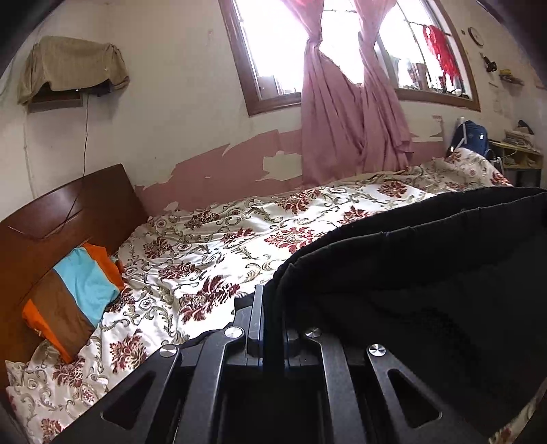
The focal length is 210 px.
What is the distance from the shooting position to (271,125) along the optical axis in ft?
3.348

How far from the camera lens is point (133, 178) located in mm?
1132

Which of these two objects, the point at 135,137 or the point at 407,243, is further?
the point at 135,137

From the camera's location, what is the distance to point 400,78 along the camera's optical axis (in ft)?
2.700

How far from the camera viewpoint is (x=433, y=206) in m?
0.117

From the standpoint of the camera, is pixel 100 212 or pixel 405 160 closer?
pixel 100 212

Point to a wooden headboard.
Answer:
(68, 211)

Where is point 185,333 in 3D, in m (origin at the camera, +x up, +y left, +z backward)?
(-0.185, 0.162, -0.350)

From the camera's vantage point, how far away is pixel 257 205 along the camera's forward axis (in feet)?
3.016

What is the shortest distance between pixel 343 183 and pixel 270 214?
0.444 meters

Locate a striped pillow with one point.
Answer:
[75,294]

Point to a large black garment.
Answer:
(427, 273)

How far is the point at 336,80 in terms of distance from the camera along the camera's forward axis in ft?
2.751

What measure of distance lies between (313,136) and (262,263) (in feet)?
2.709

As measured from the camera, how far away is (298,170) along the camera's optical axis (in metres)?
1.125

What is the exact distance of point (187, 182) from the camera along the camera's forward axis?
3.840 ft

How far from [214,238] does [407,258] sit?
806 mm

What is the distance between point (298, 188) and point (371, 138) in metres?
0.502

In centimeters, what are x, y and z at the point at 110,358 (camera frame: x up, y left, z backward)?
(-31.1, 40.9, -35.4)

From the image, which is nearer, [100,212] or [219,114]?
[100,212]

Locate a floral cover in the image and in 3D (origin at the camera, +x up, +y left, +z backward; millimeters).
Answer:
(256, 239), at (-6, 39, -593)
